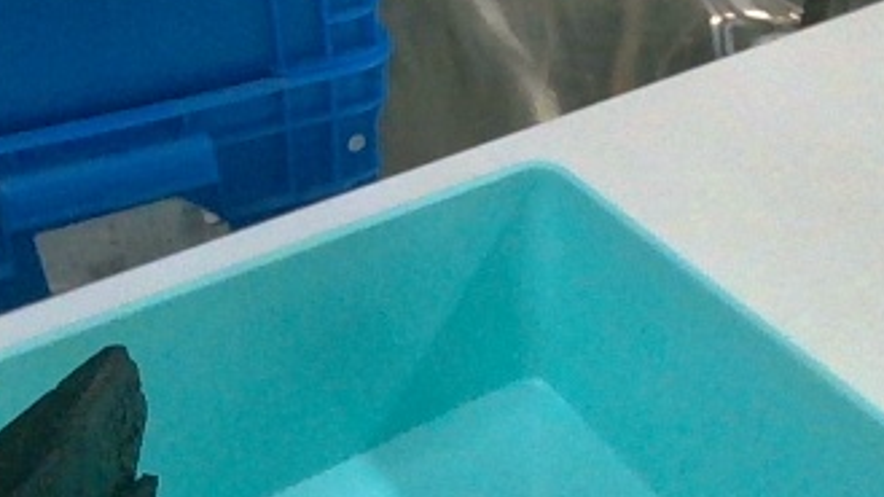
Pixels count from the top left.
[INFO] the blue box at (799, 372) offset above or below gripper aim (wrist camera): 15.2 cm down
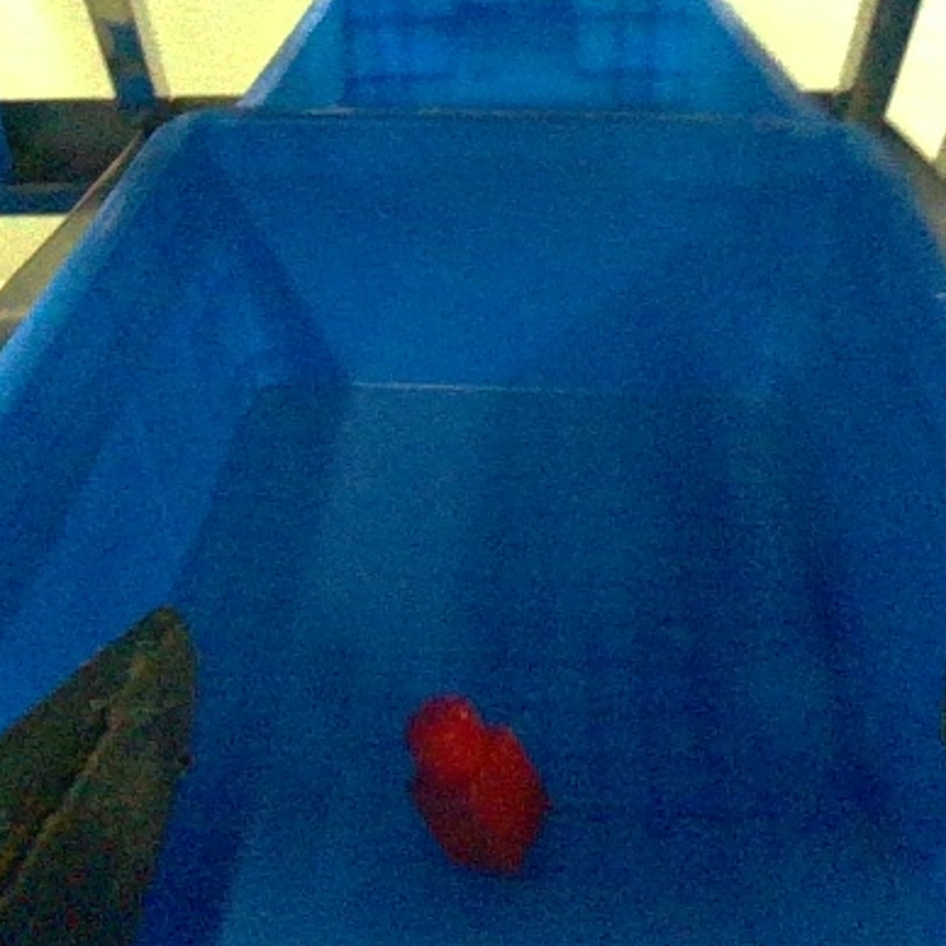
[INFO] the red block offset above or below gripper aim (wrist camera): 18.7 cm down
